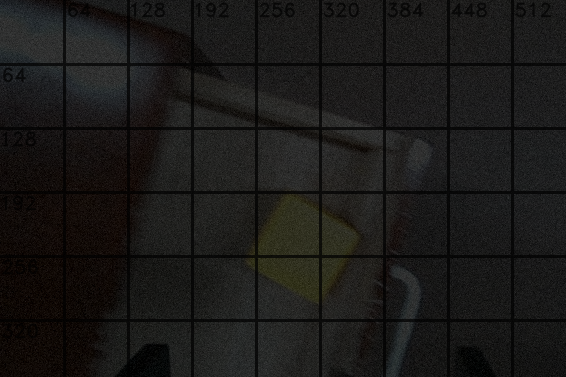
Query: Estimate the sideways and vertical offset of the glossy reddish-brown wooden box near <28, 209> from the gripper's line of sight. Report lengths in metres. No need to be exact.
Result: Left: 0.14 meters, up: 0.05 meters
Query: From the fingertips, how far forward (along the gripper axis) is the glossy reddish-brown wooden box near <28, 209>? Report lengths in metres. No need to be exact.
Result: ~0.07 meters
